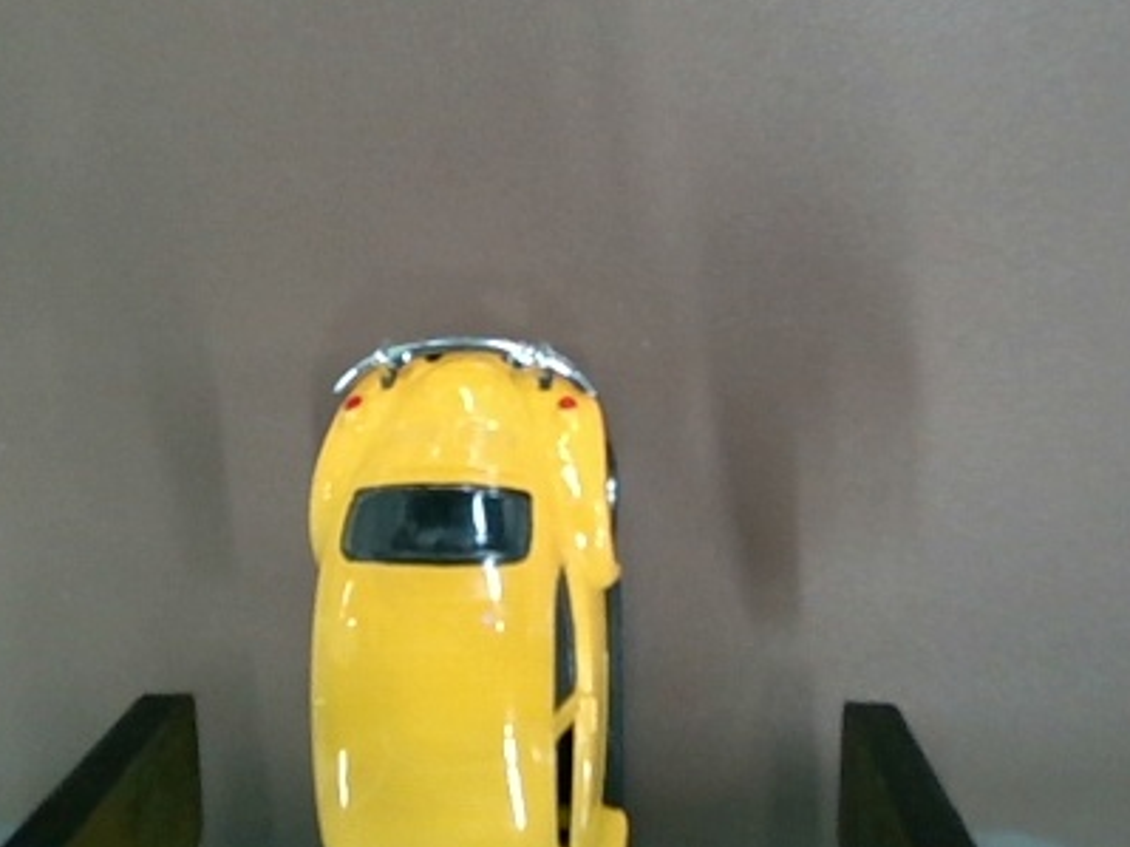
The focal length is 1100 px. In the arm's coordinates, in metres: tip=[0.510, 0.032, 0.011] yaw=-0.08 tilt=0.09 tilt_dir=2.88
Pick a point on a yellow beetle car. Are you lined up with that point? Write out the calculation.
Yellow beetle car: at (465, 618)
Where the gripper would land: (529, 726)
Gap right in the picture ≈ -0.005 m
Gap up in the picture ≈ 0.024 m
Picture right, in the arm's axes = (cos(yaw), sin(yaw)) = (cos(-0.08), sin(-0.08)) = (0.997, -0.080)
Picture up, in the arm's axes = (-sin(yaw), cos(yaw)) = (0.080, 0.997)
Move = gap right · picture right + gap up · picture up = -0.005 · (0.997, -0.080) + 0.024 · (0.080, 0.997) = (-0.003, 0.024) m
New position = tip + move = (0.510, 0.032) + (-0.003, 0.024) = (0.507, 0.056) m
Length of the move = √((-0.003)² + 0.024²) = 0.024 m
Lined up (within 0.02 m)? 0.024 ≥ 0.02, so no
